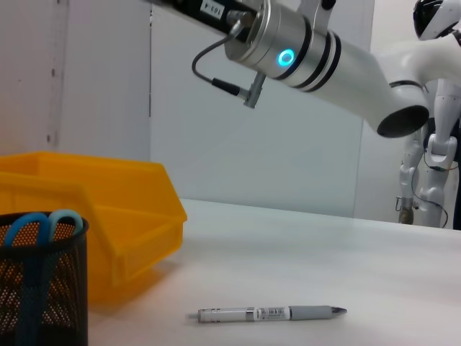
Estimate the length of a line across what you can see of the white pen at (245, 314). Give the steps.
True span ≈ 14.9 cm
Endpoints: (187, 316), (346, 311)
Span in the image = sqrt((346 - 187)^2 + (316 - 311)^2) = 159 px
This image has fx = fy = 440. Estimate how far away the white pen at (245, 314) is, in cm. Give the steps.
Distance = focal length * true span / span in the image = 440 * 14.9 / 159 = 41.2 cm
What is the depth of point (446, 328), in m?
0.40
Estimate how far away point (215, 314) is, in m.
0.39
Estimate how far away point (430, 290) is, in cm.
48.0
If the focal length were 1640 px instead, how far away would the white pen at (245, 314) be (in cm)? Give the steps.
Distance = focal length * true span / span in the image = 1640 * 14.9 / 159 = 153.7 cm
